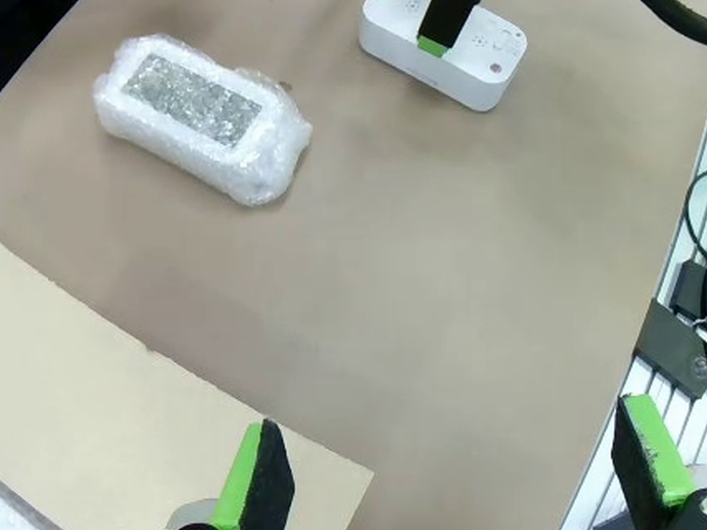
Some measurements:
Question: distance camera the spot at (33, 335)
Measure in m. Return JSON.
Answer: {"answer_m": 0.319}

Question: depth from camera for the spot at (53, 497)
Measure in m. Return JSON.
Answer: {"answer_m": 0.295}

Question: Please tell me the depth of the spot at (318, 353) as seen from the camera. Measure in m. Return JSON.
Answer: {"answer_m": 0.432}

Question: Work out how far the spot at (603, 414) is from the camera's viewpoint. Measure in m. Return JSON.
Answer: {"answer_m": 0.427}

